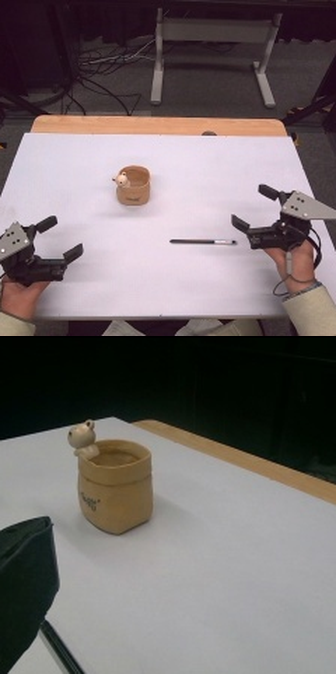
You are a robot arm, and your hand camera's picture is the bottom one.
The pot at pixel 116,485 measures 7.4 centimetres across.
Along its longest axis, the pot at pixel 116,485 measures 10.5 centimetres.
